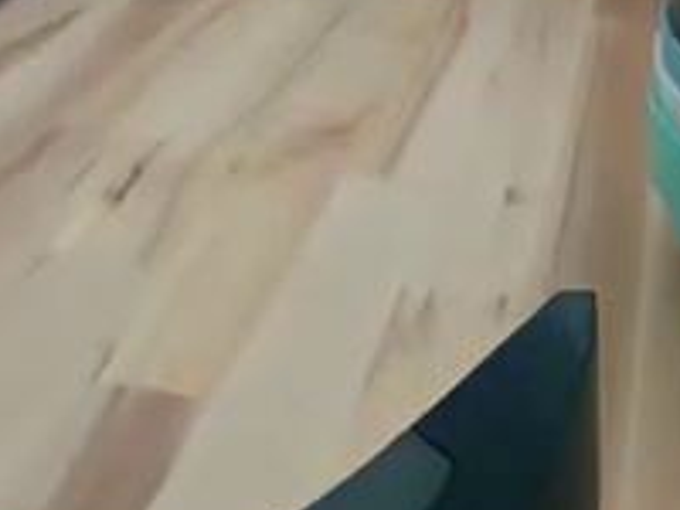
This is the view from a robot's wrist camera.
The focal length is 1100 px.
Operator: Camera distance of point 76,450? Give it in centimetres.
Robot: 35.3 cm
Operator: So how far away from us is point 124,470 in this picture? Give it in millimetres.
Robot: 346 mm
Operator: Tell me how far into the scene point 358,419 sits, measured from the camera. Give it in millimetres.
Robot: 362 mm
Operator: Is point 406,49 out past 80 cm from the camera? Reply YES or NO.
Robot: NO
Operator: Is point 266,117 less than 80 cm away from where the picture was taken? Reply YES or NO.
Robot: YES
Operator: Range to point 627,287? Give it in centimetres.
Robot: 41.7 cm
